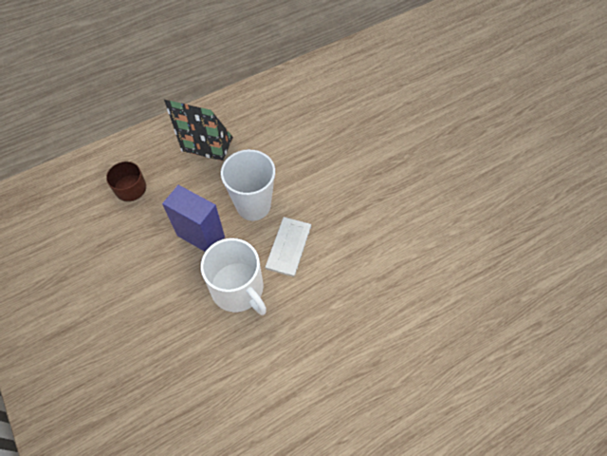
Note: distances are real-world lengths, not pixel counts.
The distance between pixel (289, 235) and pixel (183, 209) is 0.194 metres.
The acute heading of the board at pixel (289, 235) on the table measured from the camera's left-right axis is 73 deg.
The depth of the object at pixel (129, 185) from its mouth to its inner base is 0.041 metres.
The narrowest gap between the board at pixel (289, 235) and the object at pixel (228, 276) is 0.013 metres.
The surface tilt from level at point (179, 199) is 0 deg.
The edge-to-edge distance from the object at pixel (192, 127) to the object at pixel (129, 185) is 0.089 metres.
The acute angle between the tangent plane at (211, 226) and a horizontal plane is 90 deg.
